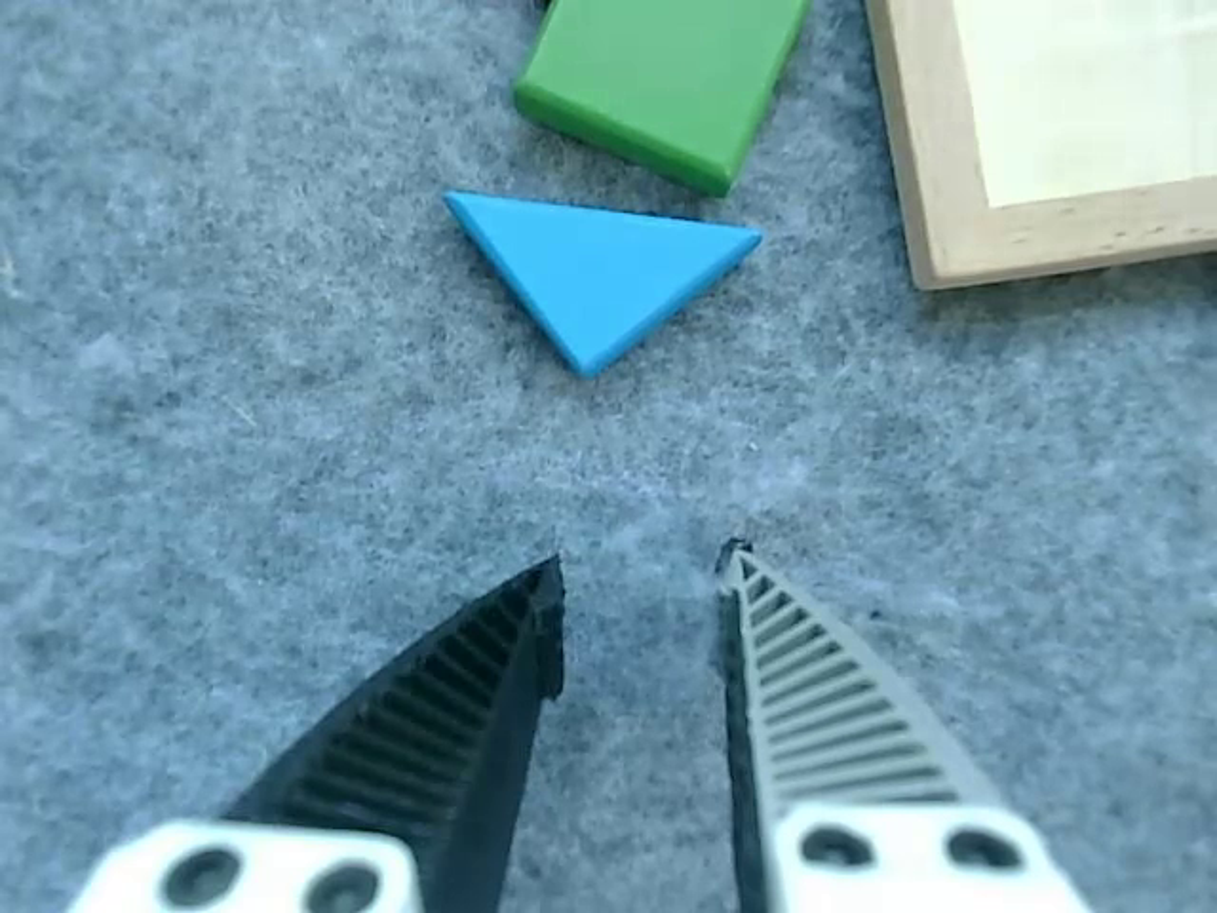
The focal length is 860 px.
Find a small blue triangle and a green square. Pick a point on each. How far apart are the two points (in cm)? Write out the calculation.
Small blue triangle: at (601, 276), depth ~ 12.2 cm
Green square: at (656, 80), depth ~ 12.2 cm
Gap across the image ~ 2.9 cm
Depth gap = 12.2 - 12.2 = 0.0 cm
Straight-line distance = sqrt(gap across the image**2 + depth gap**2) = sqrt(2.9**2 + 0.0**2) = 2.9 cm
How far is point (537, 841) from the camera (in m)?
0.123
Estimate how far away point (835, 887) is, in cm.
6.8
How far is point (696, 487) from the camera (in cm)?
12.8
